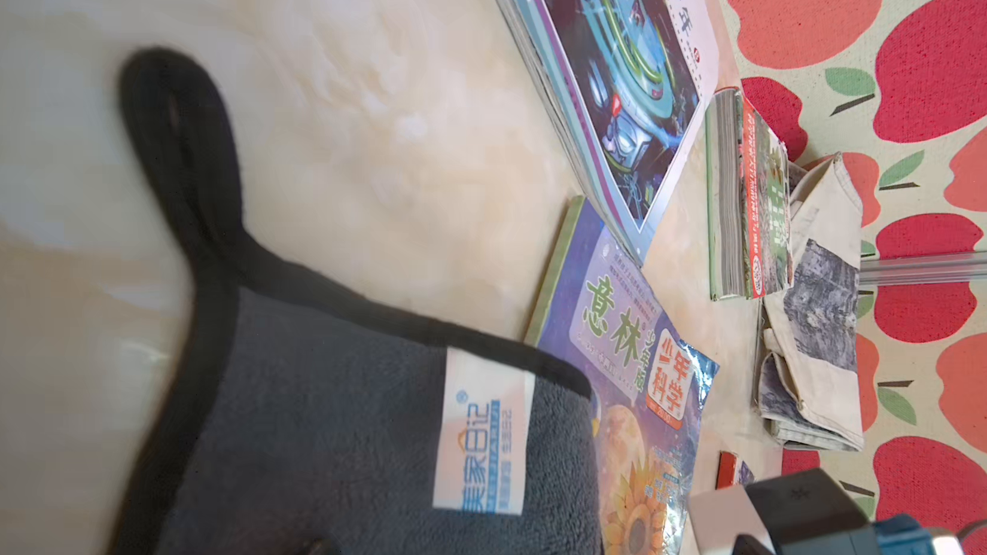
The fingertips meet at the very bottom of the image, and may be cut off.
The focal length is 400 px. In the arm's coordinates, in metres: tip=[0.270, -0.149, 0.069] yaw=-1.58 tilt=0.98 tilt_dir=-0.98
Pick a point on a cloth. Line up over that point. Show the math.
Cloth: at (372, 532)
Where the gripper would land: (447, 513)
Error right in the image ≈ -0.019 m
Error up in the image ≈ -0.001 m
Image right, in the arm's axes = (cos(yaw), sin(yaw)) = (cos(-1.58), sin(-1.58)) = (-0.009, -1.000)
Image up, in the arm's axes = (-sin(yaw), cos(yaw)) = (1.000, -0.009)
Move = error right · image right + error up · image up = -0.019 · (-0.009, -1.000) + (-0.001) · (1.000, -0.009) = (-0.001, 0.019) m
Goal = tip + move = (0.270, -0.149) + (-0.001, 0.019) = (0.269, -0.130) m
Length of the move = √((-0.001)² + 0.019²) = 0.019 m
Lined up before moving (within 0.02 m)? 0.019 < 0.02, so yes
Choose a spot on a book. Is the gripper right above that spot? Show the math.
Book: at (626, 358)
Where the gripper would land: (447, 513)
Error right in the image ≈ 0.139 m
Error up in the image ≈ 0.034 m
Image right, in the arm's axes = (cos(yaw), sin(yaw)) = (cos(-1.58), sin(-1.58)) = (-0.009, -1.000)
Image up, in the arm's axes = (-sin(yaw), cos(yaw)) = (1.000, -0.009)
Move = error right · image right + error up · image up = 0.139 · (-0.009, -1.000) + 0.034 · (1.000, -0.009) = (0.033, -0.139) m
Goal = tip + move = (0.270, -0.149) + (0.033, -0.139) = (0.303, -0.288) m
Length of the move = √(0.033² + (-0.139)²) = 0.143 m
Lined up (within 0.02 m)? 0.143 ≥ 0.02, so no
